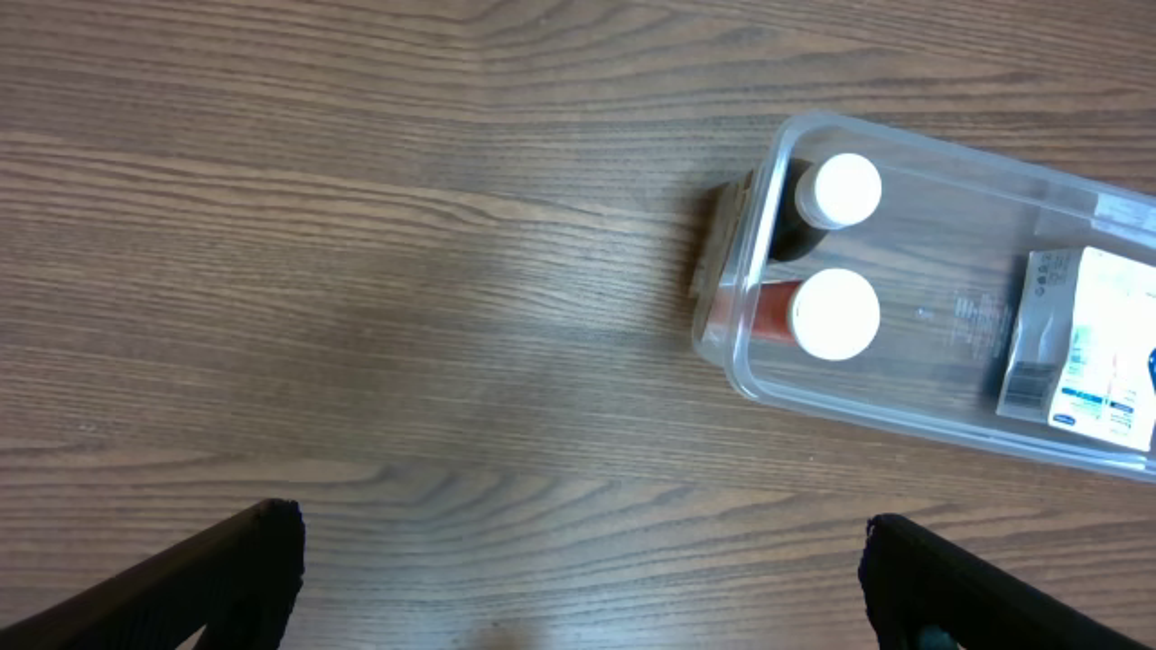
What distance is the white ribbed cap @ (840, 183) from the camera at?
about 9.4 in
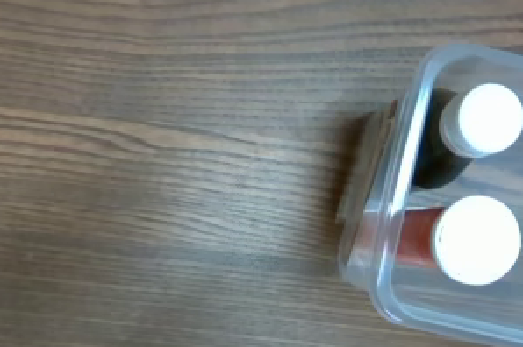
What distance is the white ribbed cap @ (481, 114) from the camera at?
about 9.4 in
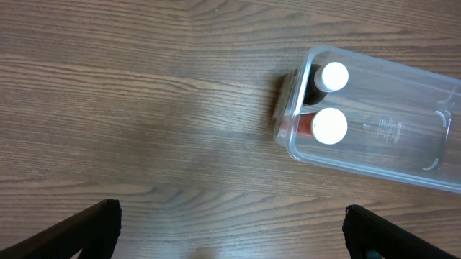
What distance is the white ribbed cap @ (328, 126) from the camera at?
about 8.5 in
